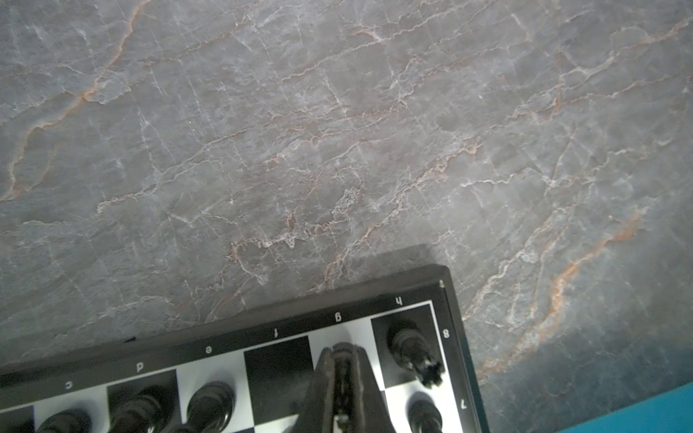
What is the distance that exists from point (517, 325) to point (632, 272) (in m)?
0.08

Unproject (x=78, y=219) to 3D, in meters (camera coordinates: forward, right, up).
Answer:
(0.137, -0.151, 0.001)

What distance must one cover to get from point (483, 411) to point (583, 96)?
0.20 metres

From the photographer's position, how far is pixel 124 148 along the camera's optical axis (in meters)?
0.14

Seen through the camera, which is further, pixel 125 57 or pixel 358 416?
pixel 125 57

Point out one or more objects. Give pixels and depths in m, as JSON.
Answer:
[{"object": "rook", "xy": [411, 351], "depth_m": 0.109}]

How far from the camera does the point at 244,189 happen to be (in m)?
0.14

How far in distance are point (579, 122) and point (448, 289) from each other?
0.469 feet

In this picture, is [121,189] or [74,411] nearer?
[74,411]

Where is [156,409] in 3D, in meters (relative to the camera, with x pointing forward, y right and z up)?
(0.107, -0.083, -0.078)

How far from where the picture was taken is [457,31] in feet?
0.54

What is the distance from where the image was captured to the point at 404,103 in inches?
6.15

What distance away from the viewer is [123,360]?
0.11 m

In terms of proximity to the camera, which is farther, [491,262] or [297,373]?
[491,262]

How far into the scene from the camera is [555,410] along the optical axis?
0.446ft

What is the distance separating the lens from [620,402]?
13.8cm

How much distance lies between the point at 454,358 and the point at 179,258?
156 mm

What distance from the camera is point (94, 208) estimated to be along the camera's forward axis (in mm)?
138
